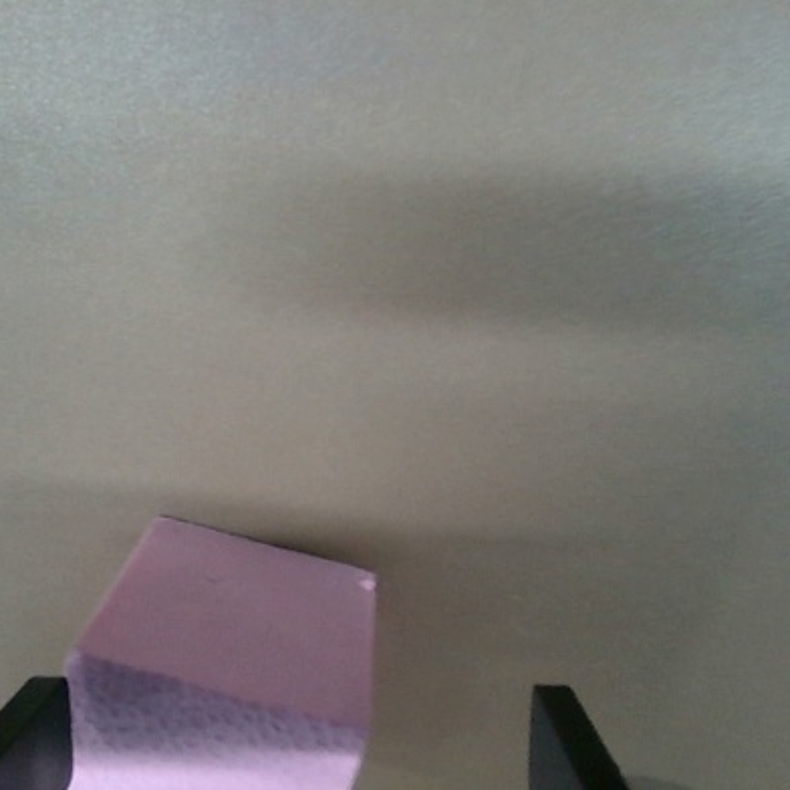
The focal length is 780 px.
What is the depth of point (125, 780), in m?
0.153
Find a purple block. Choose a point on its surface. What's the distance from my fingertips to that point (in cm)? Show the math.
Where the fingertips would meet: at (302, 725), depth ≈ 16.4 cm
Purple block: at (220, 664), depth ≈ 15.6 cm
Forward = object depth − fingertip depth = 15.6 − 16.4 = -0.8 cm
Right of the fingertips ≈ -1.6 cm
Down from the fingertips ≈ -1.5 cm
Straight-line distance = √(forward² + right² + down²) = √((-0.8)² + (-1.6)² + (-1.5)²) = 2.3 cm
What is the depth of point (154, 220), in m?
0.180
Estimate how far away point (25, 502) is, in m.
0.204
